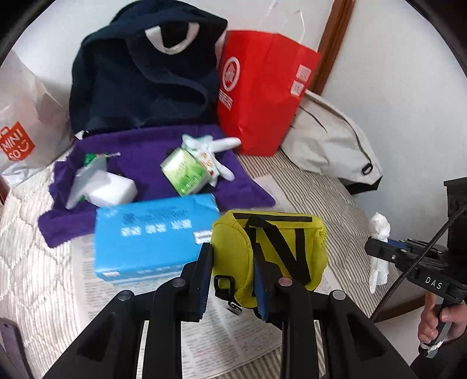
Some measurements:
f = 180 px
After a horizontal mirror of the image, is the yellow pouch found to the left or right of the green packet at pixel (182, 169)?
left

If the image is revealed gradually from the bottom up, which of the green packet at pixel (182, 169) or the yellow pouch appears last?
the green packet

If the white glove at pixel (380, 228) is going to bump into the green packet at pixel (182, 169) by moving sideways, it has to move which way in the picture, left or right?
left

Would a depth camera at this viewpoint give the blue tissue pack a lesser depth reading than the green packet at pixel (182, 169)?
yes

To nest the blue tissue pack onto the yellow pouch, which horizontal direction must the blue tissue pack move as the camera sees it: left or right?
right

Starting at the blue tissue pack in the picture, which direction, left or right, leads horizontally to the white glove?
right

